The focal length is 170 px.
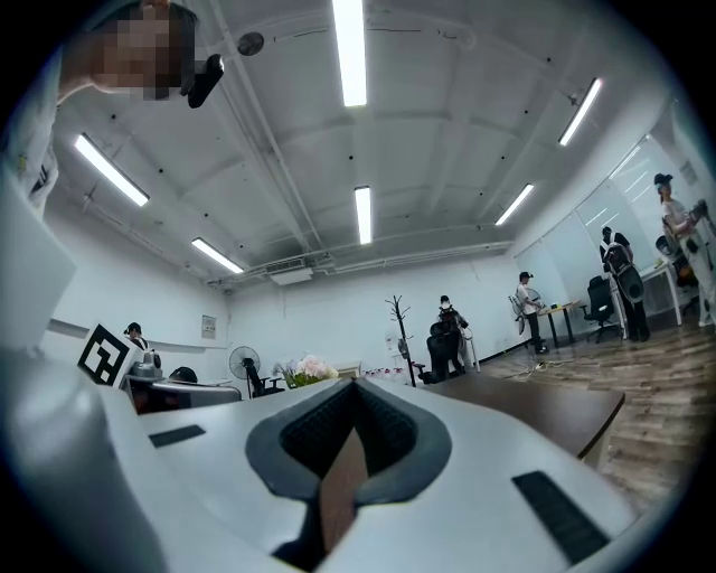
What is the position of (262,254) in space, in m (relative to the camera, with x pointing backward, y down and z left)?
(-3.338, -0.828, 2.075)

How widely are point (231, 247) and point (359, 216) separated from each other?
2607mm

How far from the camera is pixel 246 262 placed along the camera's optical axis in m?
3.35

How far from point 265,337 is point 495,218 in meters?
6.51

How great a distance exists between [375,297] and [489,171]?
3.56 metres

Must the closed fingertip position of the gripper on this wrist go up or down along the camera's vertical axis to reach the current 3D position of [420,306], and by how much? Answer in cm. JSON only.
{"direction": "down", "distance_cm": 23.3}

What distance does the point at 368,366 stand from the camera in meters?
3.21

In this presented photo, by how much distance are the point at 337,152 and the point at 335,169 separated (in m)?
0.27

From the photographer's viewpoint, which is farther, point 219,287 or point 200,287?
point 219,287

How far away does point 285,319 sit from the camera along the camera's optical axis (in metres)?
3.63

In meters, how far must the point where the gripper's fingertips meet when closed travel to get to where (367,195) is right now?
2.16

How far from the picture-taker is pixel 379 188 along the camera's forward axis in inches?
106.18

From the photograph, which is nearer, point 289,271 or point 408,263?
point 289,271

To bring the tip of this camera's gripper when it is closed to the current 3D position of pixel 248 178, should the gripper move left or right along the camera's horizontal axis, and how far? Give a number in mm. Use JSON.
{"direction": "left", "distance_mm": 1509}

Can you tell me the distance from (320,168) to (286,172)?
1.738 feet

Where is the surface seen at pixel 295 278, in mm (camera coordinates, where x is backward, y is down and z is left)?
(-3518, -316, 1343)

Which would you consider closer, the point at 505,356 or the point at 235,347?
the point at 505,356

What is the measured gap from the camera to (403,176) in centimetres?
252.6

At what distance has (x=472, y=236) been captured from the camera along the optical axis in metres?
3.80

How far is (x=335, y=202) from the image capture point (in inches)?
107.84

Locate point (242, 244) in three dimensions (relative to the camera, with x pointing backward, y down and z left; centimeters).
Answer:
(-289.8, -95.4, 228.9)

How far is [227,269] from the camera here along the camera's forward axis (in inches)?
127.45

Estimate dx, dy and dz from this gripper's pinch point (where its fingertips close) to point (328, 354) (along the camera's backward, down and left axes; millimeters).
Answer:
(-3243, 1212, 609)

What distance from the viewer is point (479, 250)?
3.59m

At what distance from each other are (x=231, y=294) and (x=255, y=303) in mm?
919
